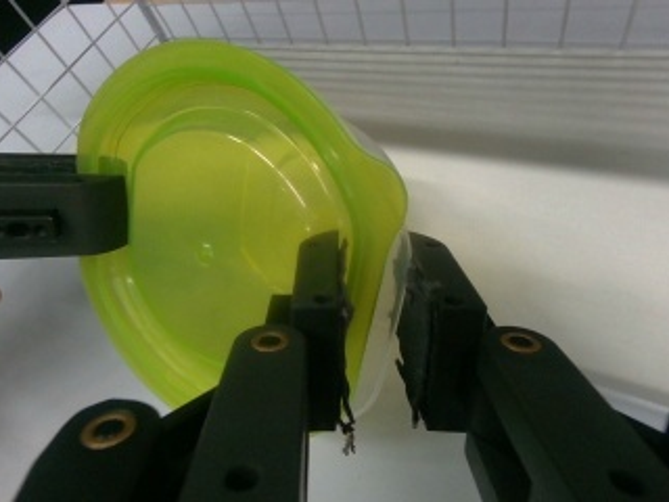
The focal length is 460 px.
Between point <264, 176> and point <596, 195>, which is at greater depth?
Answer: point <596, 195>
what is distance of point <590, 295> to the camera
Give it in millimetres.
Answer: 151
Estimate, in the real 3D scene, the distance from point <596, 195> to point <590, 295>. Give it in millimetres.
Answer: 42
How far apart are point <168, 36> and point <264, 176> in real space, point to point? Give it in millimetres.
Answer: 273
